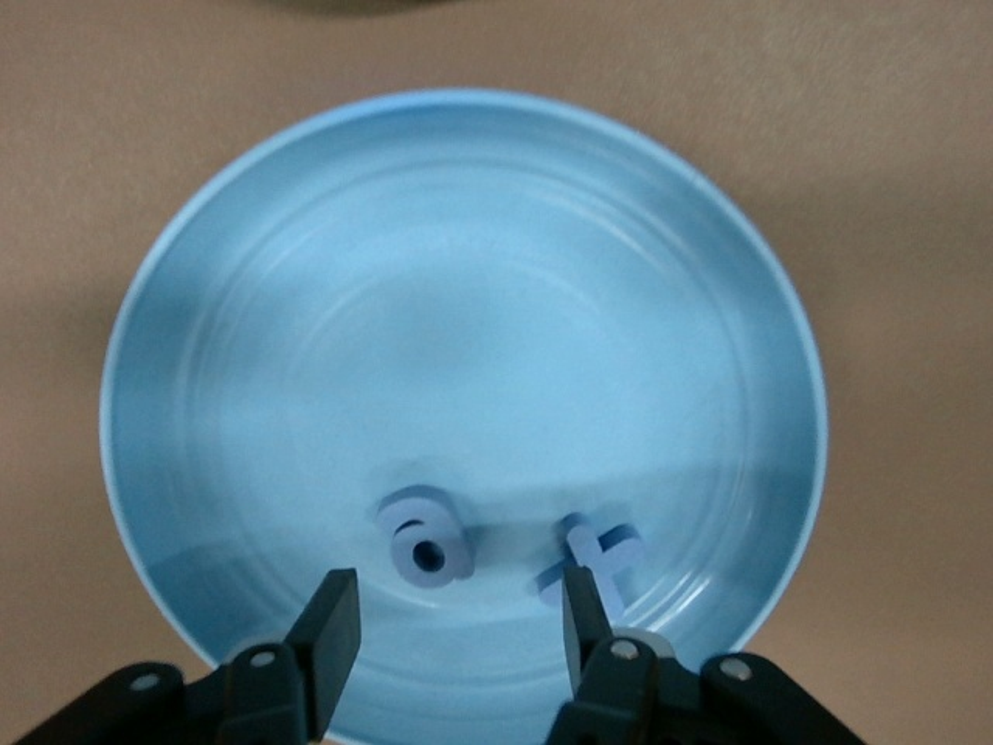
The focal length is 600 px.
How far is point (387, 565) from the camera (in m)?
0.193
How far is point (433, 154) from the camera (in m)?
0.155
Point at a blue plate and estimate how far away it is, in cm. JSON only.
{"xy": [477, 295], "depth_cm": 17.1}
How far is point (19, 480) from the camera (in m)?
0.192
